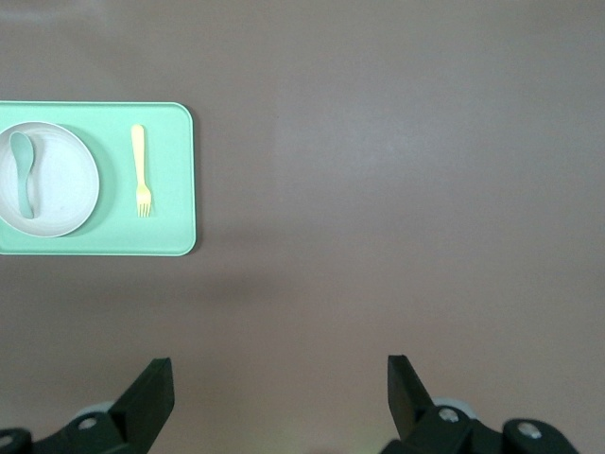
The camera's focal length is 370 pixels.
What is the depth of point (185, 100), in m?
0.622
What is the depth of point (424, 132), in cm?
62.7
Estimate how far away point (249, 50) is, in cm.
61.1
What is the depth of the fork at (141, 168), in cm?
63.9
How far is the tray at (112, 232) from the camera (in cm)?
65.0
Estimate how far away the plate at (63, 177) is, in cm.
64.5
